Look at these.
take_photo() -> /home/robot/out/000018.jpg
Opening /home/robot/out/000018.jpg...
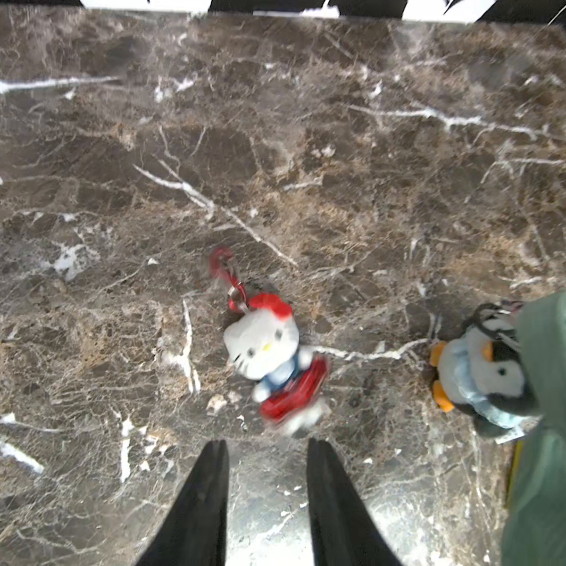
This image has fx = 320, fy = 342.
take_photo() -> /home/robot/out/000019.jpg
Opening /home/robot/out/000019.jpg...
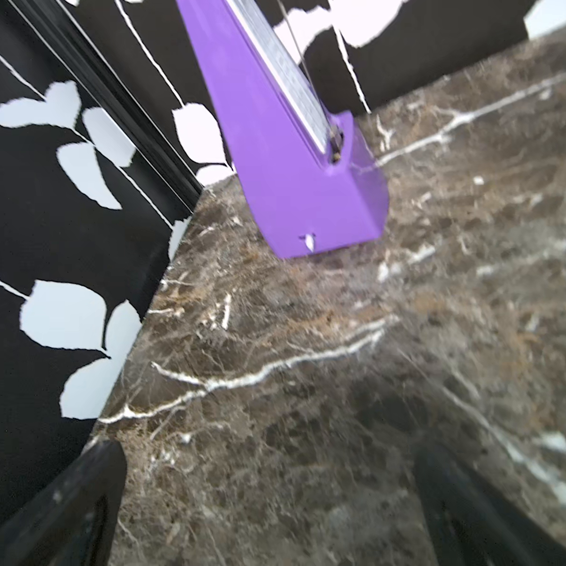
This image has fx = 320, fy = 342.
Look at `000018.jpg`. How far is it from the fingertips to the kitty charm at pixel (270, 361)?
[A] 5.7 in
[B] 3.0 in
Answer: A
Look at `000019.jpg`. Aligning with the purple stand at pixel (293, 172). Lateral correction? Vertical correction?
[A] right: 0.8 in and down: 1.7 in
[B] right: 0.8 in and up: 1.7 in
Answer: B
